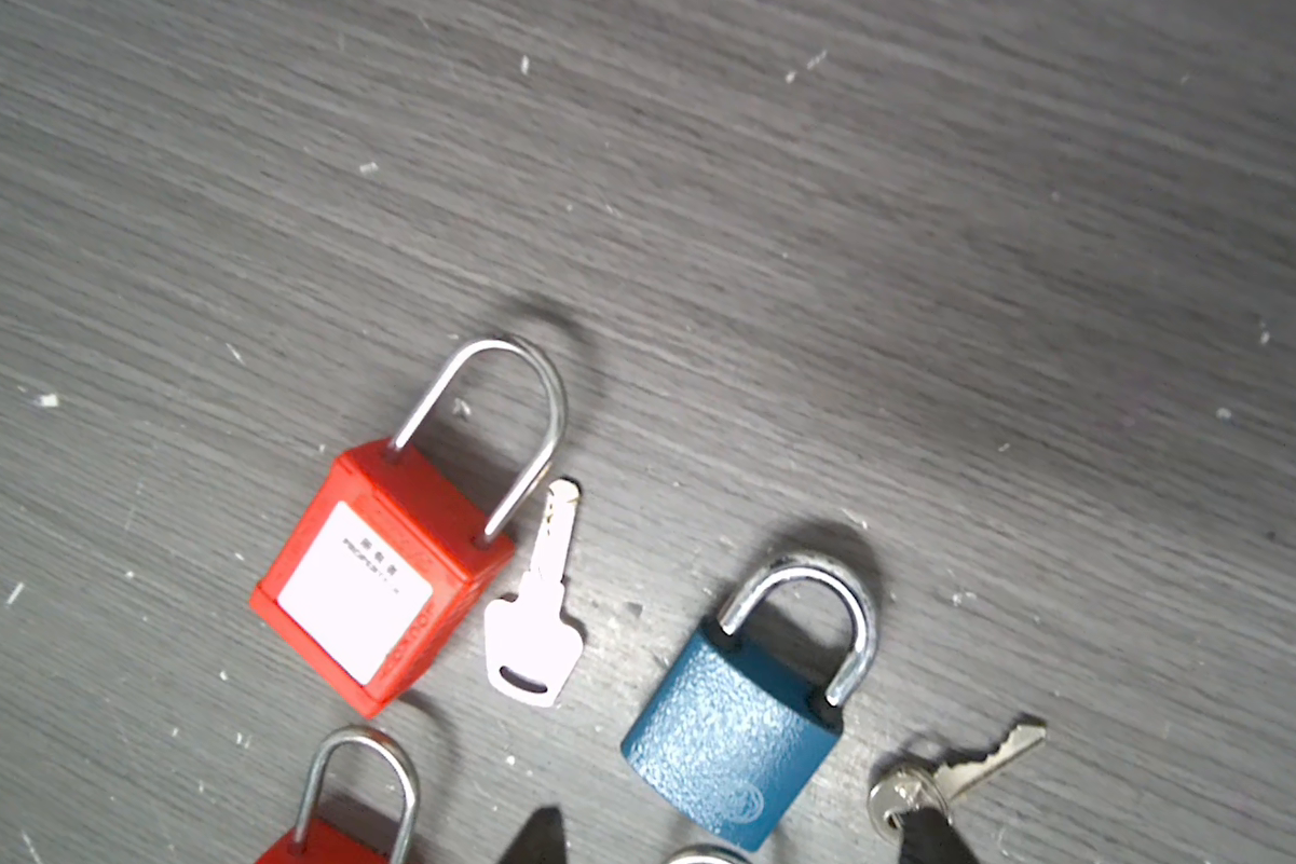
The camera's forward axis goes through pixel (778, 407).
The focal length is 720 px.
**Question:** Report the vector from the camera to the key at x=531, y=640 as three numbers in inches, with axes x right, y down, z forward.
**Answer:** (-2.0, 1.9, 6.8)

